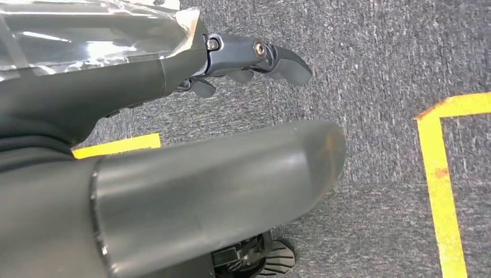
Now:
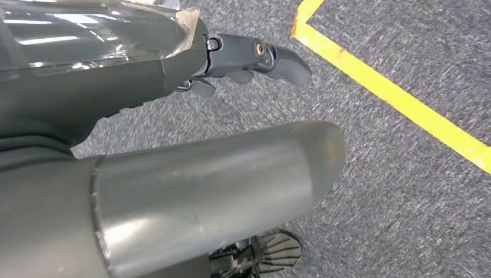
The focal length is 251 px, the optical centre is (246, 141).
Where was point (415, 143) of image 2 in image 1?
hidden
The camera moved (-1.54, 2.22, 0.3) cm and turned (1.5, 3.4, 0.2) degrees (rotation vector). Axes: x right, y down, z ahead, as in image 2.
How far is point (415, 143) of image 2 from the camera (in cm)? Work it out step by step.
Same point in image 1: hidden, so can't triangulate
Estimated depth ≈ 46.7 cm
